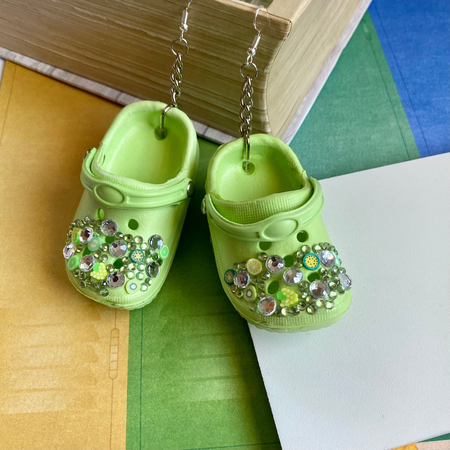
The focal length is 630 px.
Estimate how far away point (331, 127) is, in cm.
25.5
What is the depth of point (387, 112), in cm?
25.8
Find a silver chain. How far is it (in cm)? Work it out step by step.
Position in the image: (248, 95)
Opposite edges: (244, 169), (259, 7)
Size in the image = √((259 − 244)² + (169 − 7)²) = 163 px
Real size ≈ 5.5 cm
Distance = focal length × real size / size in the image = 630 × 5.5 / 163 = 21.3 cm
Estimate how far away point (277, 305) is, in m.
0.192
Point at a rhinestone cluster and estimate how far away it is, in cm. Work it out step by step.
Position in the image: (296, 288)
Opposite edges: (226, 283), (348, 276)
Size in the image = √((348 − 226)² + (283 − 276)²) = 122 px
Real size ≈ 3.8 cm
Distance = focal length × real size / size in the image = 630 × 3.8 / 122 = 19.6 cm
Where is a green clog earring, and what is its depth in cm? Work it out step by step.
Position in the image: (272, 229)
Opposite edges: (256, 11), (301, 330)
Size in the image = √((301 − 256)² + (330 − 11)²) = 322 px
Real size ≈ 10.0 cm
Distance = focal length × real size / size in the image = 630 × 10.0 / 322 = 19.6 cm
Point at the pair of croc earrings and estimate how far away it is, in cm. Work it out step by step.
Position in the image: (234, 208)
Opposite edges: (83, 163), (351, 280)
Size in the image = √((351 − 83)² + (280 − 163)²) = 292 px
Real size ≈ 9.3 cm
Distance = focal length × real size / size in the image = 630 × 9.3 / 292 = 20.1 cm
